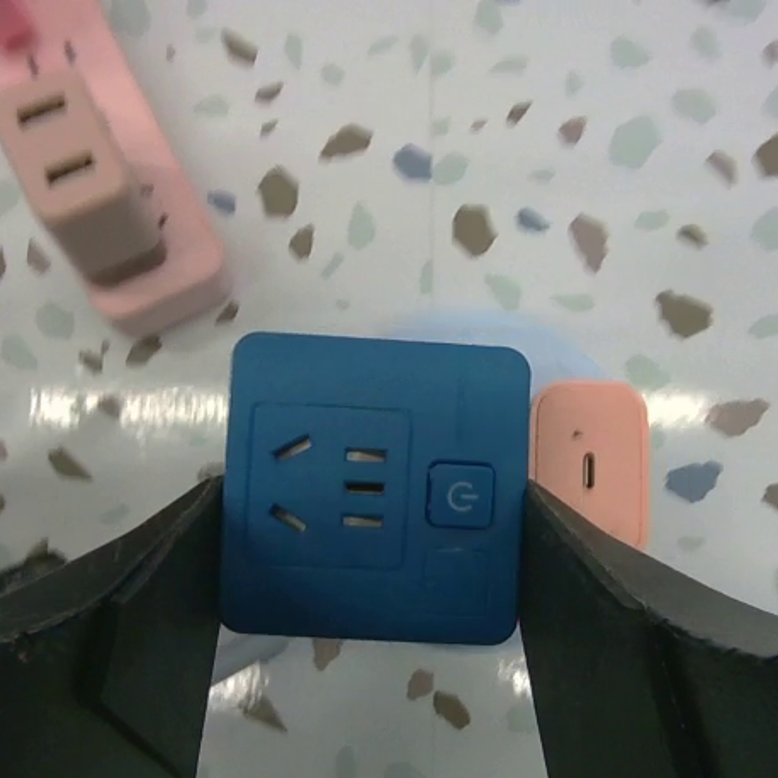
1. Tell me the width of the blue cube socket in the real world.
59 millimeters
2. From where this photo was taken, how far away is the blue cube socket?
132 millimeters
